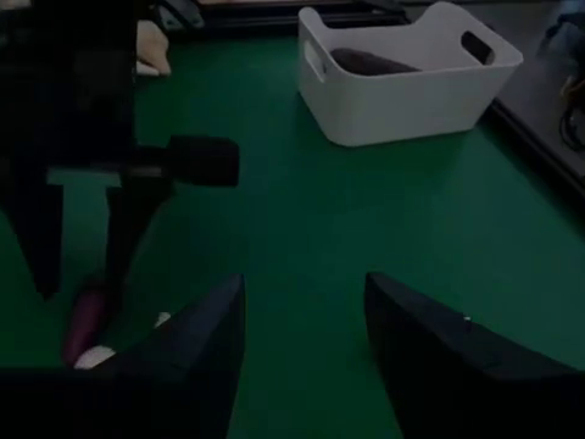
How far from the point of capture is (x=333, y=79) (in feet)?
1.167

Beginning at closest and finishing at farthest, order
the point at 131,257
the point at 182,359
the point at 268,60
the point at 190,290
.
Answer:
the point at 182,359
the point at 131,257
the point at 190,290
the point at 268,60

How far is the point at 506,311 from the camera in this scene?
298 millimetres

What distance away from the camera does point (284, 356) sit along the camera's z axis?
0.835 ft

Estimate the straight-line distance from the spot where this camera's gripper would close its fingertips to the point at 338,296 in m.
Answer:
0.184

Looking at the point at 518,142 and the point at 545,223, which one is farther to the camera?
the point at 518,142

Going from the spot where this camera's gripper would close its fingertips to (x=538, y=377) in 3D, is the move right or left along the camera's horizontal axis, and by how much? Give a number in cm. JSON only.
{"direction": "right", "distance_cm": 2.6}

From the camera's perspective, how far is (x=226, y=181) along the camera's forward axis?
22.0 centimetres

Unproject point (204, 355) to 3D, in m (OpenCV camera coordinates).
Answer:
(-0.015, 0.022, 0.064)

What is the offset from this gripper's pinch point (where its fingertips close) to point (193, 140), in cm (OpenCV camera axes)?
(-5.9, -6.3, 10.6)

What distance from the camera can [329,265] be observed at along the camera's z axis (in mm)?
305

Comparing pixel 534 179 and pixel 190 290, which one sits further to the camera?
pixel 534 179

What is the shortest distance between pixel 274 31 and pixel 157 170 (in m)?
0.386

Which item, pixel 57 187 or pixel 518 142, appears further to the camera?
pixel 518 142

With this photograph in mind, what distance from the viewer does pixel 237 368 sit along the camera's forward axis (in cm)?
9.3

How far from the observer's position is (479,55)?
44.9 centimetres

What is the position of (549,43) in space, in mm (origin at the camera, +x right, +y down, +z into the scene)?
(1646, -1133, 2632)

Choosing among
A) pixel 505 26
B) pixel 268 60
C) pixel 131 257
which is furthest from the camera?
pixel 505 26

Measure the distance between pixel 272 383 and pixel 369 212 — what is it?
16.8cm

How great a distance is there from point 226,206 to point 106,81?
149 millimetres

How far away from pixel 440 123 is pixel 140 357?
0.410m

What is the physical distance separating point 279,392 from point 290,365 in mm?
18

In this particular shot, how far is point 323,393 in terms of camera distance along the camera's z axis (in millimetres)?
243

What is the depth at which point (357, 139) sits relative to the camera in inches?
15.41

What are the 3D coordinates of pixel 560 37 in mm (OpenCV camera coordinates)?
(1742, -1190, 2676)

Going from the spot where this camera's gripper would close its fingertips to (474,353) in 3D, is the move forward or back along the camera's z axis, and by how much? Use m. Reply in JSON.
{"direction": "back", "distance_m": 0.045}

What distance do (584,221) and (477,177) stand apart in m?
0.097
